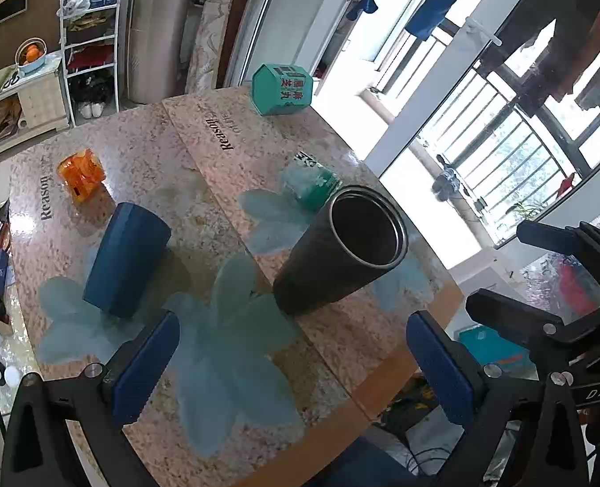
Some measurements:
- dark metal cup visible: Yes.
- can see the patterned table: Yes.
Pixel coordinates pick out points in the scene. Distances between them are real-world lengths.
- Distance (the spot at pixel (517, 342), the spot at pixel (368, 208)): 172 mm.
